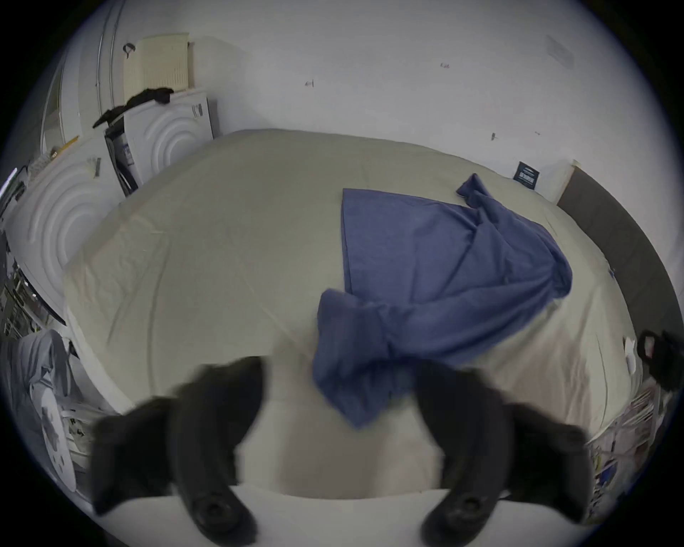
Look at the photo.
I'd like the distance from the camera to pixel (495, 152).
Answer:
The camera is 29.6 inches from pixel (495, 152).
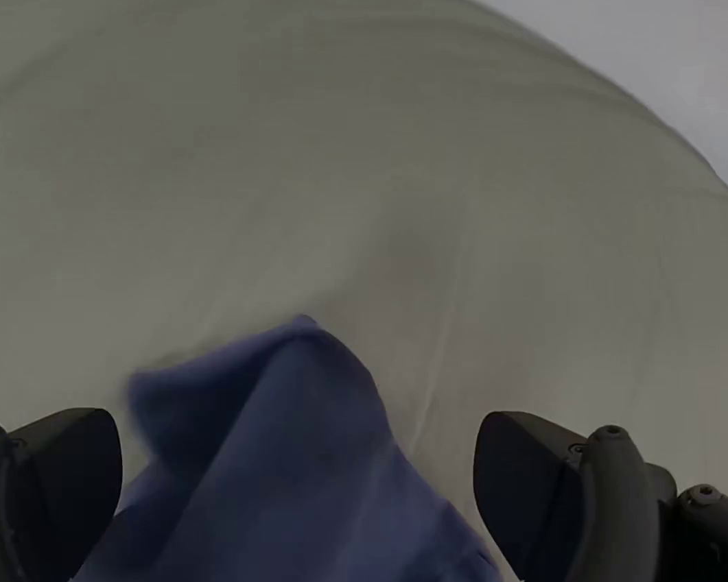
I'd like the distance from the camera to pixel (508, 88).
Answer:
The camera is 12.0 inches from pixel (508, 88).
